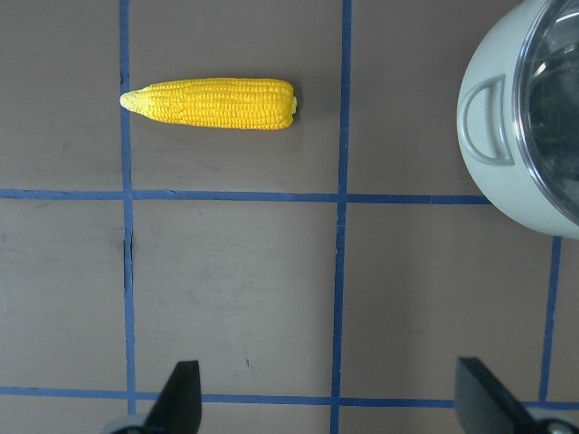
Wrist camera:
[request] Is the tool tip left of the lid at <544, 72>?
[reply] Yes.
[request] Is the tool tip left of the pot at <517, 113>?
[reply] Yes.
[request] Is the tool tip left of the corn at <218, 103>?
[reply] No.
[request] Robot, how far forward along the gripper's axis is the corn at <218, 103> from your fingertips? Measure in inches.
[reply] 10.7 inches.
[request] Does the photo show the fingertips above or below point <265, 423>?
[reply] Above.
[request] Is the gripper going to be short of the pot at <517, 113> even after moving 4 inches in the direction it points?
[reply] Yes.
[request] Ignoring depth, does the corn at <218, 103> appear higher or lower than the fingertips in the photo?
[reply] Higher.
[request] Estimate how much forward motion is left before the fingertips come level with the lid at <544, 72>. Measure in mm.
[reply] 262 millimetres.
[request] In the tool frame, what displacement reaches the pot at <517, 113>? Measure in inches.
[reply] Right: 6.3 inches, up: 4.7 inches, forward: 6.8 inches.
